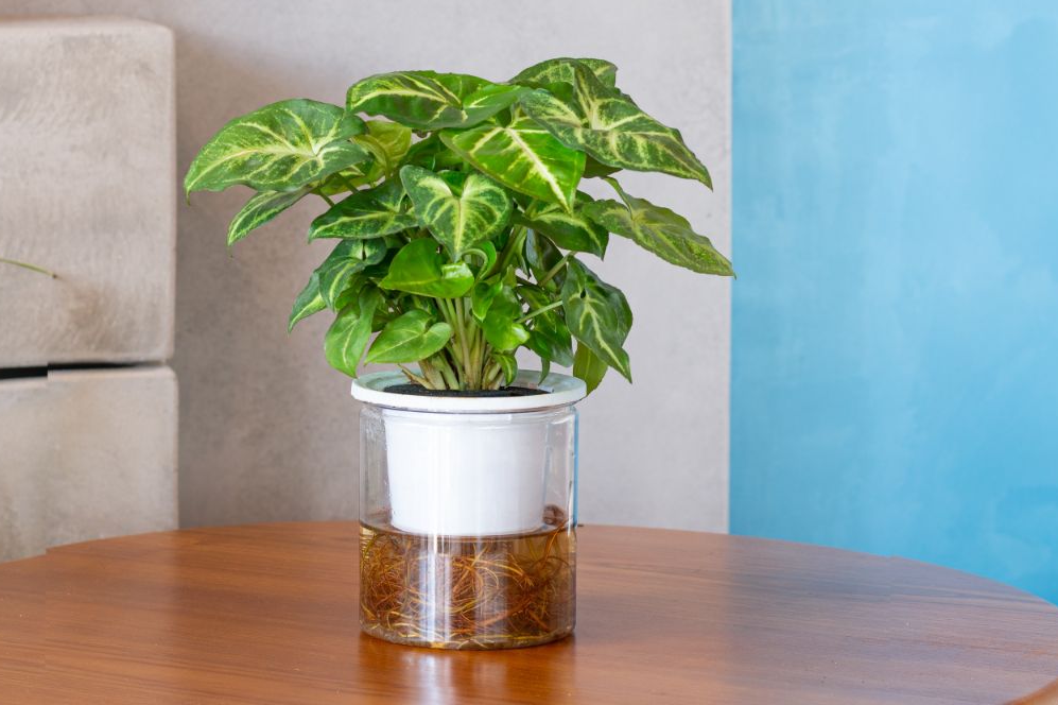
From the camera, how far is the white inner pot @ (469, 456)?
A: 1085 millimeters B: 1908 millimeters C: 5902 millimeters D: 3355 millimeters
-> A
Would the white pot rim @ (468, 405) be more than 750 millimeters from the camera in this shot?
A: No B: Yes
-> B
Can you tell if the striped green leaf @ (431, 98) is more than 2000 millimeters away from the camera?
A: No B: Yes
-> A
